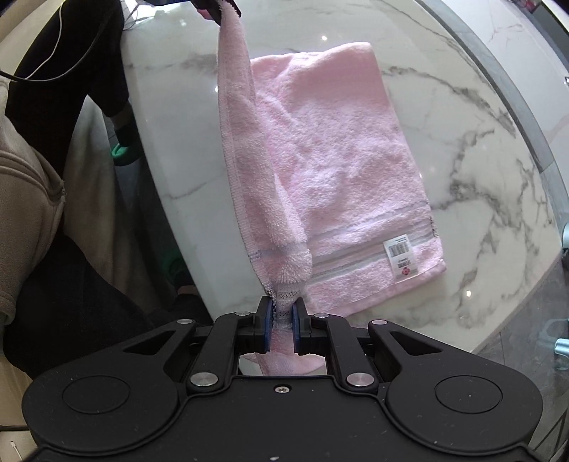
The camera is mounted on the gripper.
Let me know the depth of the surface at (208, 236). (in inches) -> It's roughly 10.7 inches from the lens.
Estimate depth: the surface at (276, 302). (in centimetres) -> It's roughly 13.7 centimetres from the lens.
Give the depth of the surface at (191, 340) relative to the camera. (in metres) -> I'd estimate 0.086 metres.
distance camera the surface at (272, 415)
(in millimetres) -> Estimated at 48 millimetres.
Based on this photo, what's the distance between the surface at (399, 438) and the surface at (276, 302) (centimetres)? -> My estimate is 10.2 centimetres.
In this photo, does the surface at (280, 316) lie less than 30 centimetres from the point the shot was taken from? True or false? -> True
